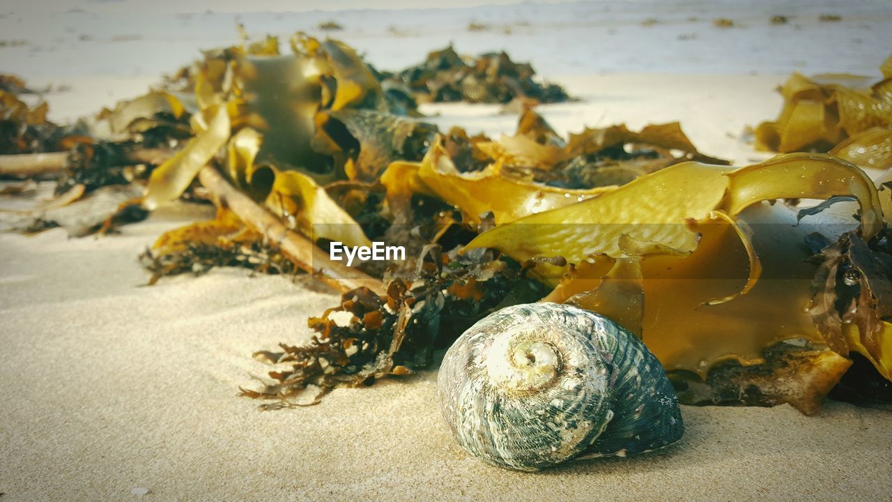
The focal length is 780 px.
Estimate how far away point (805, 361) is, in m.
0.251
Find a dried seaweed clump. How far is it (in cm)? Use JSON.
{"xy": [394, 325], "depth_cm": 28.5}
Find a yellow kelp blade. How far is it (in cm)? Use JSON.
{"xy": [676, 207], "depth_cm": 26.3}
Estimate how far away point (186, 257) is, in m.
0.380
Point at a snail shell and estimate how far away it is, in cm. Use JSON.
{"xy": [555, 388], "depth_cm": 21.5}
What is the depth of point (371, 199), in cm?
36.1
